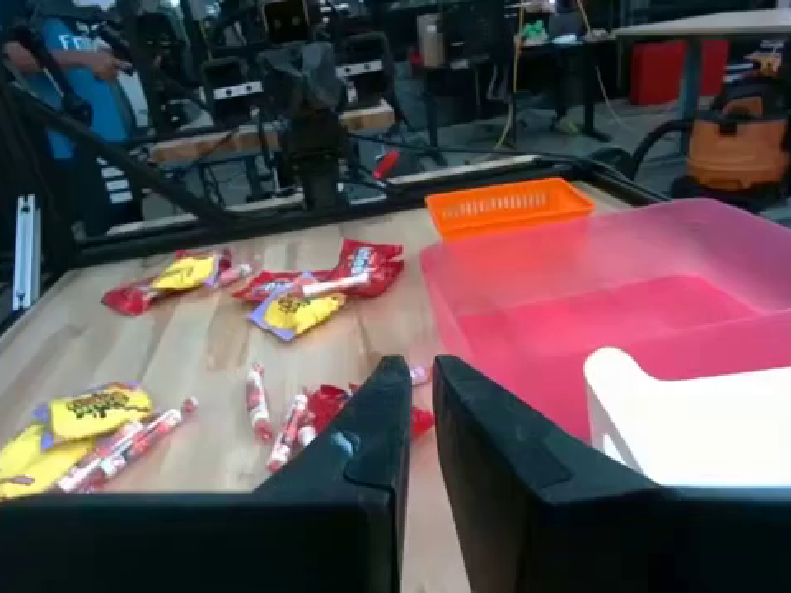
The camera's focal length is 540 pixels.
Which half, top or bottom, does the pink basket at (686,282) occupy after the frame is given a three-quarter turn clockwise? -> Top.
To push the pink basket at (686,282) off the farther of the photo's left and right edges, which side of it do I poke, right or left? -> Right.
